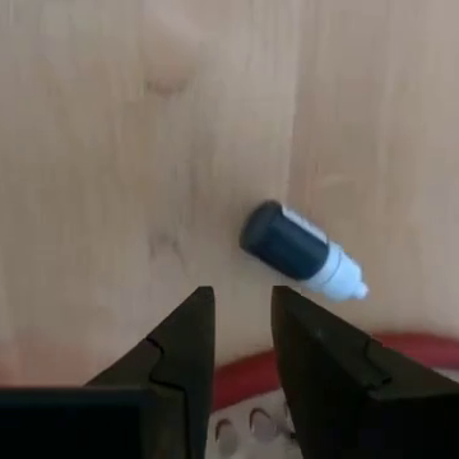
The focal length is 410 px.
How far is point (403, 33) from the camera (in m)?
0.127
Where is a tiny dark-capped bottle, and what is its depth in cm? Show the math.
Location: (302, 250)
Opposite edges: (292, 279), (321, 231)
Apparent size = √((321 − 292)² + (279 − 231)²) = 56 px
True size ≈ 1.8 cm
Distance from the camera = focal length × true size ÷ apparent size = 410 × 1.8 ÷ 56 = 13.2 cm
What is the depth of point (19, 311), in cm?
13.7
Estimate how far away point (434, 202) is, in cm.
14.8
